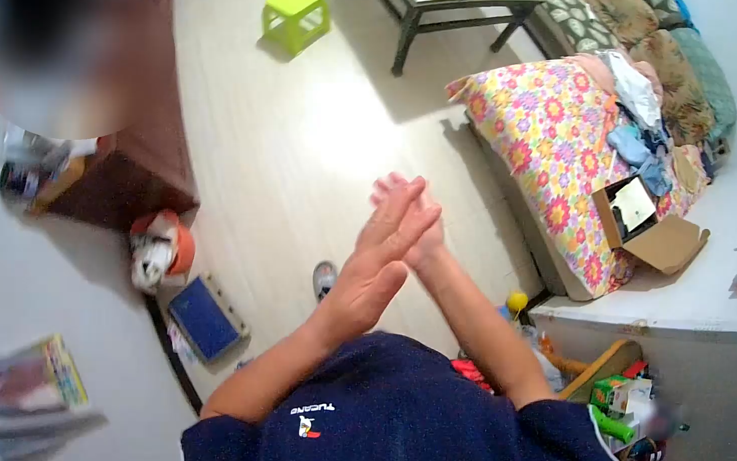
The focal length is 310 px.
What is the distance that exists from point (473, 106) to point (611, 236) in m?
0.850

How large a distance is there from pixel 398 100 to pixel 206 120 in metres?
1.036

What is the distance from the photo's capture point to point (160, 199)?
1.124 m

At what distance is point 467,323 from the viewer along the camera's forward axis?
35.8 cm

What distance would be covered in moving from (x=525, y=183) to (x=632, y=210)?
577mm

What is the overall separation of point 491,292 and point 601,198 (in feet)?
2.374

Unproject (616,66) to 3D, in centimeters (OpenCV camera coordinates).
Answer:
(151.0, -102.6, 123.5)

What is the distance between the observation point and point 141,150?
3.801 feet

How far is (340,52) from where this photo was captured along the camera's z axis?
1.537 metres

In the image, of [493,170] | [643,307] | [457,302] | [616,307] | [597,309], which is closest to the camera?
[457,302]

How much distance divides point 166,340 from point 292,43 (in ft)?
5.510

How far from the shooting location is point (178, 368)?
4.056 feet

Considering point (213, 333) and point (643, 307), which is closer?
point (643, 307)

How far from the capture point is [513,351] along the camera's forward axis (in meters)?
0.317

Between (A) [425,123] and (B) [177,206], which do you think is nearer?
(B) [177,206]

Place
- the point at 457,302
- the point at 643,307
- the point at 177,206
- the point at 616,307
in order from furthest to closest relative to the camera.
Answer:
the point at 177,206
the point at 616,307
the point at 643,307
the point at 457,302

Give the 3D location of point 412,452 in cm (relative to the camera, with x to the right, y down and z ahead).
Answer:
(3.9, 21.7, 24.2)

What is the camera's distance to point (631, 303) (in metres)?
0.770

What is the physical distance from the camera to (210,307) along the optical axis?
1.245 meters

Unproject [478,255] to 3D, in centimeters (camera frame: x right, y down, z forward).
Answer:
(55.4, 12.5, 148.4)

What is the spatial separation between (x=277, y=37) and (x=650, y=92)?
240.8 centimetres

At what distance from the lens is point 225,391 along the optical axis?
279 millimetres

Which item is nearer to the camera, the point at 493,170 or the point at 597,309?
the point at 597,309
